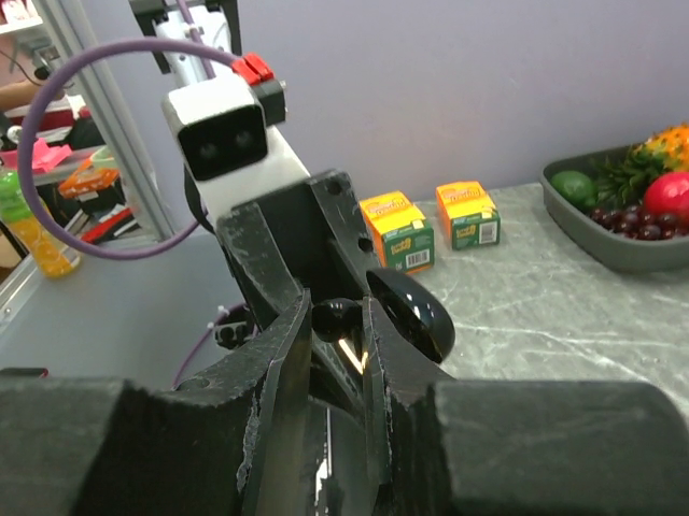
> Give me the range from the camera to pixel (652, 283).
about 530 mm
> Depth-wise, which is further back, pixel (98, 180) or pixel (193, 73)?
pixel (98, 180)
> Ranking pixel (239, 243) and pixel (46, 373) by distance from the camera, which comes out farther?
pixel (46, 373)
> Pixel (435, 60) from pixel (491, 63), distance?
about 92 mm
